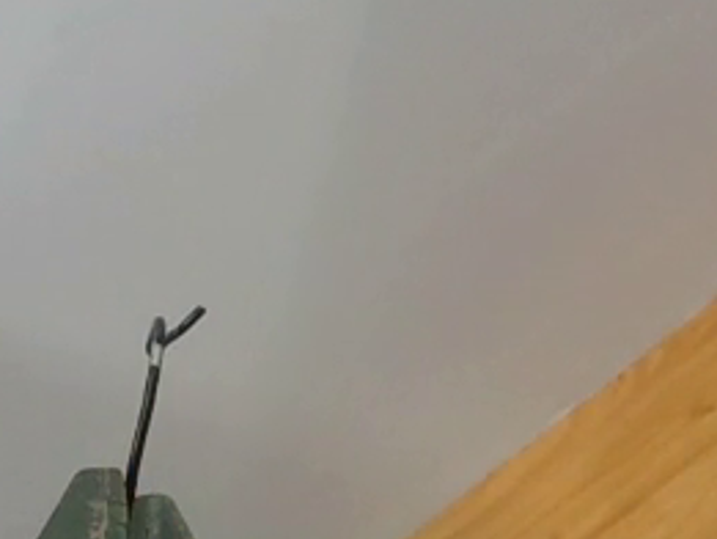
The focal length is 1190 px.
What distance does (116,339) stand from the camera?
2.590 feet

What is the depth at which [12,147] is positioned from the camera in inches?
28.28

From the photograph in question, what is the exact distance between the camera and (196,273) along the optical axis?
80.4 centimetres

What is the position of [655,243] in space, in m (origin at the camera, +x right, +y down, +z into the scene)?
(0.224, -0.018, 0.990)

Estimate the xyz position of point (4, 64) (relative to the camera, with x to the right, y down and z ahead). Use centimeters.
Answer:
(-21.5, -12.4, 70.3)

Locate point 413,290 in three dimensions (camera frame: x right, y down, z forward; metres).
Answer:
(0.036, 0.016, 0.894)

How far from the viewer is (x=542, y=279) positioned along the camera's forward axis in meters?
0.946

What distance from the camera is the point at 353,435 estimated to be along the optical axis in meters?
0.906

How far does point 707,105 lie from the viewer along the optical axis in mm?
972

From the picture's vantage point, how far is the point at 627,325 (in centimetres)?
100.0

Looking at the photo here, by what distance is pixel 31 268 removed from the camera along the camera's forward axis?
74.7 centimetres

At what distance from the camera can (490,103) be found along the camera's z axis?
0.879 metres
